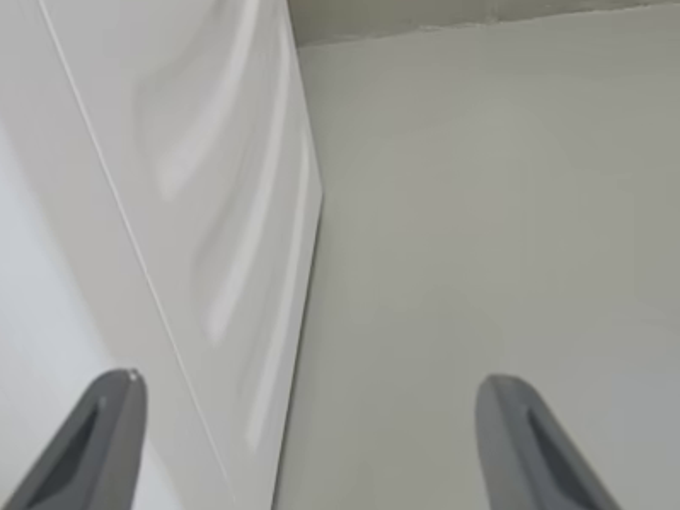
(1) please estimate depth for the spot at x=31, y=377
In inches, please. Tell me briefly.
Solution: From where the picture was taken, the spot at x=31, y=377 is about 12.2 inches away.
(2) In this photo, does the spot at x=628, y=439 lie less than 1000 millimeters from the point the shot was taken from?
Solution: yes
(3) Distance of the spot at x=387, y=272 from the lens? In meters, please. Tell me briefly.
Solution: The z-distance from the camera to the spot at x=387, y=272 is 0.679 meters.
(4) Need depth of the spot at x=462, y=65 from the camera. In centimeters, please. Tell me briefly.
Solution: From the lens, the spot at x=462, y=65 is about 92.3 centimeters away.
